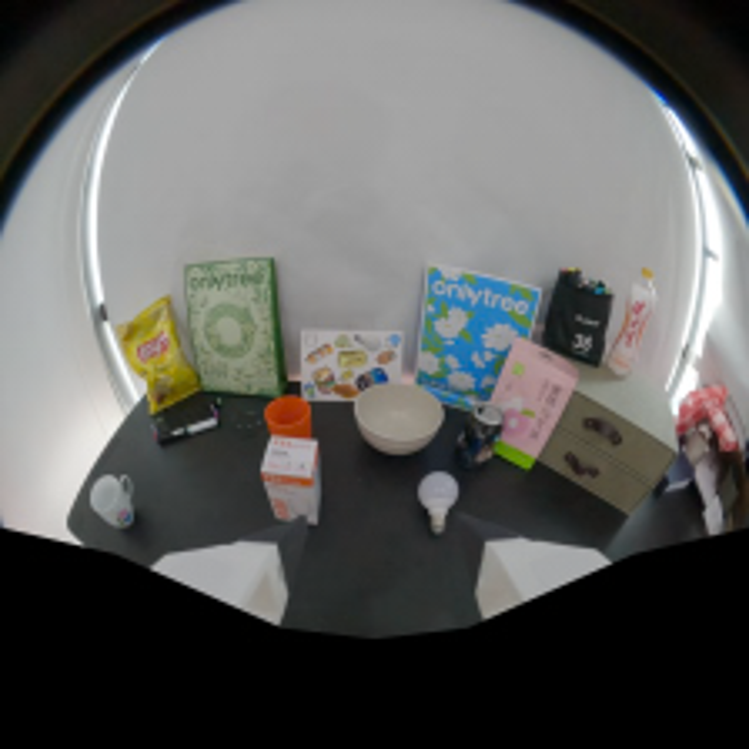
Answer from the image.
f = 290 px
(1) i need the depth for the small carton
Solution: Roughly 30.7 cm from the viewpoint.
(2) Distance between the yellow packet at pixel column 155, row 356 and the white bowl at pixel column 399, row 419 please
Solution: Straight line: 54.0 cm.
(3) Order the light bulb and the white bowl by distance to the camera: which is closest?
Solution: The light bulb sits closer.
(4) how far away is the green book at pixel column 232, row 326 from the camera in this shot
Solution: 53.2 cm or so.
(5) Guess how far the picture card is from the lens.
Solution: About 59.7 cm from the camera.
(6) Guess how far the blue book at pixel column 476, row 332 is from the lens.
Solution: Close to 50.8 cm.
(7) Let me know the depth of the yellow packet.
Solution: 50.2 cm or so.
